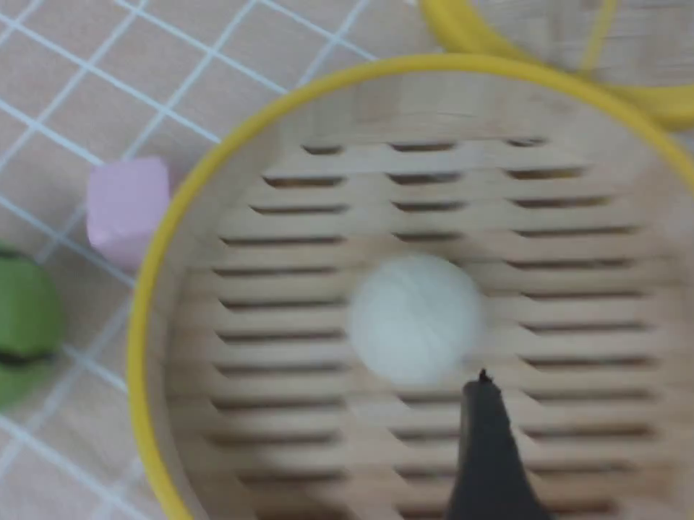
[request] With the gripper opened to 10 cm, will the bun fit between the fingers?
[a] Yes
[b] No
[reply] [a] Yes
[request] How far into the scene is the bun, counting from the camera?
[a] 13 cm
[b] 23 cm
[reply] [b] 23 cm
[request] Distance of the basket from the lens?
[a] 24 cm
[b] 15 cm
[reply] [a] 24 cm
